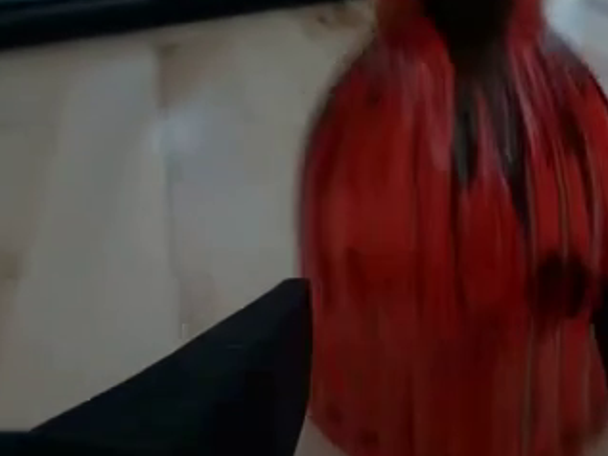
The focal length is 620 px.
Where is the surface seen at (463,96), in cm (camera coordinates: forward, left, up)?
(9.0, -2.4, 2.0)

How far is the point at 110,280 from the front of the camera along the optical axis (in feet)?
0.685

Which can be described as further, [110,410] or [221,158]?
[221,158]

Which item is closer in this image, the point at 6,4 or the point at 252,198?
the point at 252,198

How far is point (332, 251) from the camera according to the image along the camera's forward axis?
0.105 metres

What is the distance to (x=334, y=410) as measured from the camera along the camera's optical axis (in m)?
0.121

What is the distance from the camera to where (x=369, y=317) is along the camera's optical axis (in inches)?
4.09

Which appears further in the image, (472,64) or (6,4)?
(6,4)

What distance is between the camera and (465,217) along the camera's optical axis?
0.090 meters

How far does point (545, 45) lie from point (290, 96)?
23.6 cm

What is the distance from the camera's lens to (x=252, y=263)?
20.5 centimetres

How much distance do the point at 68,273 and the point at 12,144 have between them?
0.126 metres

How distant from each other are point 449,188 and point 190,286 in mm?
125

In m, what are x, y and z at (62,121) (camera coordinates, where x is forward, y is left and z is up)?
(0.332, 0.119, 0.054)

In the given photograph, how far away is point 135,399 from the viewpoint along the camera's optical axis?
0.067 metres

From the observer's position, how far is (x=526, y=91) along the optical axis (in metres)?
0.089

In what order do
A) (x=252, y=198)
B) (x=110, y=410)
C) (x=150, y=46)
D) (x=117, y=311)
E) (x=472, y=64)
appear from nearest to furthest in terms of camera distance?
1. (x=110, y=410)
2. (x=472, y=64)
3. (x=117, y=311)
4. (x=252, y=198)
5. (x=150, y=46)

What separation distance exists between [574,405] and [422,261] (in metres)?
0.042

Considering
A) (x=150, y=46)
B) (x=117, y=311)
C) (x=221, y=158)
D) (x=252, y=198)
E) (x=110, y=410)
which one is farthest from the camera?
(x=150, y=46)

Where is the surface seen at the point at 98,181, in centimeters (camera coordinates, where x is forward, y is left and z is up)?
(26.9, 8.2, 2.0)

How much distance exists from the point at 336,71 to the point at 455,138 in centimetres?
26.3

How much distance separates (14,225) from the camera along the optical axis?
0.248 m
